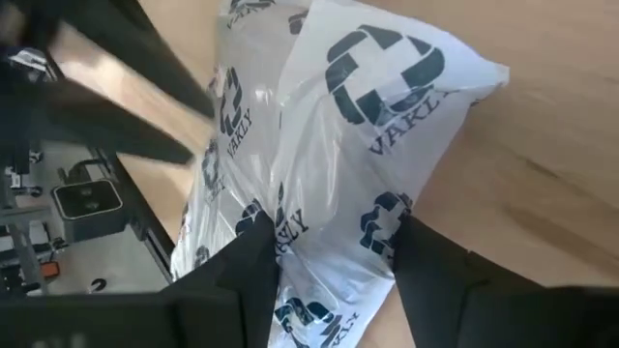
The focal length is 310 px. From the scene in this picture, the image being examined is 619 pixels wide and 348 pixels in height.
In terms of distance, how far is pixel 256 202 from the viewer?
4.14 inches

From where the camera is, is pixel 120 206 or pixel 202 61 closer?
pixel 202 61

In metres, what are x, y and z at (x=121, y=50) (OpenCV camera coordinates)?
(-0.073, -0.049, 0.121)

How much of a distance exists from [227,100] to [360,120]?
60mm

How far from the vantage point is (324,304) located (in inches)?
3.67

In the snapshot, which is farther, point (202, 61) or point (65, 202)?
point (65, 202)

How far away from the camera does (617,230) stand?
73mm

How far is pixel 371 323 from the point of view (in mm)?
126

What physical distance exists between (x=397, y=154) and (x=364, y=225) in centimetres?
2.2

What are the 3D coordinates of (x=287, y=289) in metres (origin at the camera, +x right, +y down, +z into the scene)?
(-0.006, 0.034, 0.093)

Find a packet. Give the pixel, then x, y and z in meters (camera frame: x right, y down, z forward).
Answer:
[338, 126], at (0.008, -0.013, 0.082)

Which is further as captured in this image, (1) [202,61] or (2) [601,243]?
(1) [202,61]

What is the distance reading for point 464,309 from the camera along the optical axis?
6.2cm

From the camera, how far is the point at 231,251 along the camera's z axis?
0.239ft

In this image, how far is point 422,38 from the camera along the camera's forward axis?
0.253ft

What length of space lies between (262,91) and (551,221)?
0.092 metres

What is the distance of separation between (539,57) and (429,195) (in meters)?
0.048

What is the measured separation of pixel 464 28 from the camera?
3.58 inches
